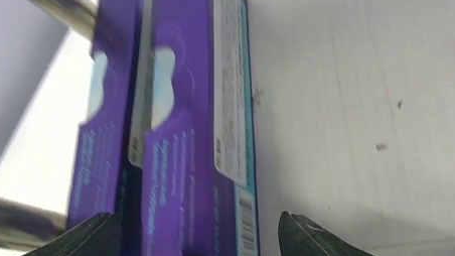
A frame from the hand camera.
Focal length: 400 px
Where in the image do you see any purple cartons, and how far from the camera (in millimeters)?
<194, 129>, 173 millimeters

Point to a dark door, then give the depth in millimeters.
This photo doesn't show any dark door.

